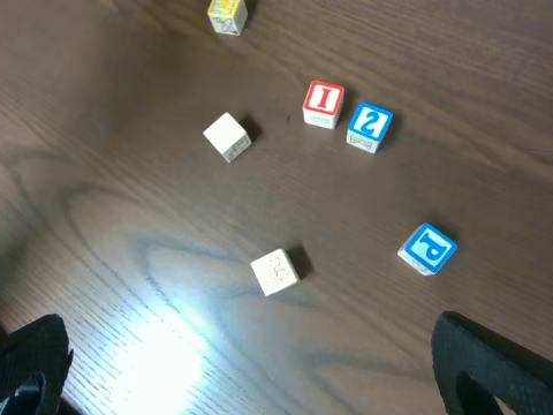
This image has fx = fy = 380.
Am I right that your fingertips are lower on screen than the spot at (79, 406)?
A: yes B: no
B

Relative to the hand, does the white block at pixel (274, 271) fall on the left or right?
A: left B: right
B

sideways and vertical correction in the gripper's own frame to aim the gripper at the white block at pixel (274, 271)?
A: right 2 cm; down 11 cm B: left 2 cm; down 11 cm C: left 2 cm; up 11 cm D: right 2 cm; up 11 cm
A

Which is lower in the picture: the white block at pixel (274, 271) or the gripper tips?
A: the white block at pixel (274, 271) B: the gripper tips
B

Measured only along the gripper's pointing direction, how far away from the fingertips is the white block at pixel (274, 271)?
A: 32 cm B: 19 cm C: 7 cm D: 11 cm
B

